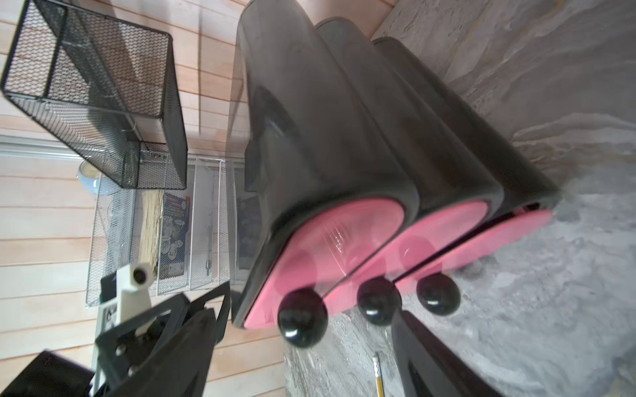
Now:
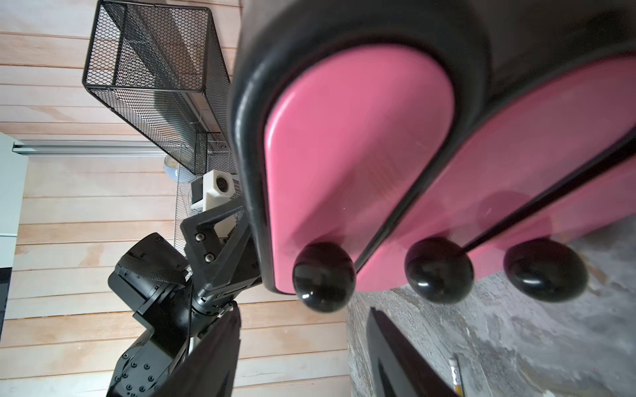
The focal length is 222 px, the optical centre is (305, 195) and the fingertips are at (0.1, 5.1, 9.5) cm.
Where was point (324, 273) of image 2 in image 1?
[307, 314]
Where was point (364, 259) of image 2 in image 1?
[328, 294]
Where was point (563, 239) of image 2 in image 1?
[447, 272]
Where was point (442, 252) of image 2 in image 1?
[382, 289]
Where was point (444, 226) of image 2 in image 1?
[383, 270]
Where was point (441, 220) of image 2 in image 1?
[382, 267]
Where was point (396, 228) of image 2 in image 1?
[353, 274]
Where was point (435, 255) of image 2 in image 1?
[375, 293]
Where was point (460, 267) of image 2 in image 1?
[393, 299]
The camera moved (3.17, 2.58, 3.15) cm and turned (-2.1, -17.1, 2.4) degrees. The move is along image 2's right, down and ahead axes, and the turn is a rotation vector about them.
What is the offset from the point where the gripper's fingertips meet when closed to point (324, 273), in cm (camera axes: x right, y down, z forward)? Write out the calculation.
Match in image 1: (307, 314)
Lens distortion: small
Without the rotation = (307, 314) rotated by (2.1, 17.1, -2.4) degrees = (380, 308)
Shift in x = 380 − 324 = 56 px
Pixels from centre = 380 − 305 = 75 px
Depth = (focal length × move right − pixels from centre × move ahead) ÷ shift = (222 × 3.17 − 75 × 3.15) ÷ 56 = (703.74 − 236.25) ÷ 56 = 467.49 ÷ 56 = 8.3 cm
Right of the camera ≈ 0.7 cm
Down from the camera ≈ 2.7 cm
From the fingertips = (right, down, depth) − fingertips = (0.7, 2.7, 8.3) − (0.1, 5.1, 9.5) = (0.6, -2.4, -1.2) cm
Would closing now pinch that exact spot? no
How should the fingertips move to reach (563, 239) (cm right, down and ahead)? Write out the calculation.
Match in image 1: (447, 272)
Lens distortion: small, but non-square pixels can throw off triangulation
Depth by eye ≈ 11.0 cm
Right of the camera ≈ 12.8 cm
Down from the camera ≈ 2.0 cm
From the fingertips = (right, down, depth) − fingertips = (12.8, 2.0, 11.0) − (0.1, 5.1, 9.5) = (12.7, -3.1, 1.5) cm
Would closing now pinch that exact spot? no
